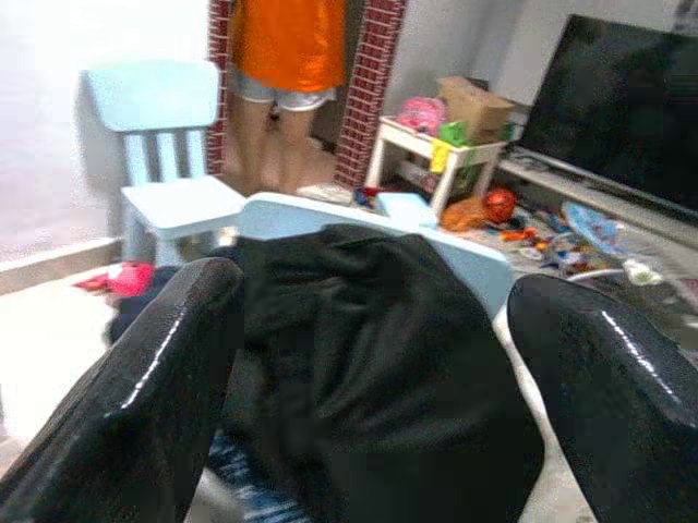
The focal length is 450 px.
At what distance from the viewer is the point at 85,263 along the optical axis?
4.408ft

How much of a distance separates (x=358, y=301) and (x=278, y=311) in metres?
0.065

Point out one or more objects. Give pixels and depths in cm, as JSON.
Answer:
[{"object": "black garment", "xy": [371, 361], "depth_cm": 30.8}]

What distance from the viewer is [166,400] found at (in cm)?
6.2

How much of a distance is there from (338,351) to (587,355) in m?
0.253

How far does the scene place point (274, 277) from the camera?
1.264 feet

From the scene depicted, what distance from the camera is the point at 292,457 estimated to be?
0.293 metres

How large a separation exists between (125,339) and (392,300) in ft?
0.926

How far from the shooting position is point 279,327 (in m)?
0.345

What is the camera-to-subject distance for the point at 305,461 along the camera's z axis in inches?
11.43

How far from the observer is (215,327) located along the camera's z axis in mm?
79

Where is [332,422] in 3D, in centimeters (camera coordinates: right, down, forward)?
(-1.3, 10.7, 29.1)

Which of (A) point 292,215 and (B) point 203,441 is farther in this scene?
(A) point 292,215

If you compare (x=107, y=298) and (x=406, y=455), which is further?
(x=107, y=298)

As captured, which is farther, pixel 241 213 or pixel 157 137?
pixel 157 137

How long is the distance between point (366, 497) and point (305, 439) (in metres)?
0.053

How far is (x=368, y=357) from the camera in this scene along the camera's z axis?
1.020 ft

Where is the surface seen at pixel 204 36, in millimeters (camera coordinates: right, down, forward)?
(-444, -674, 1326)
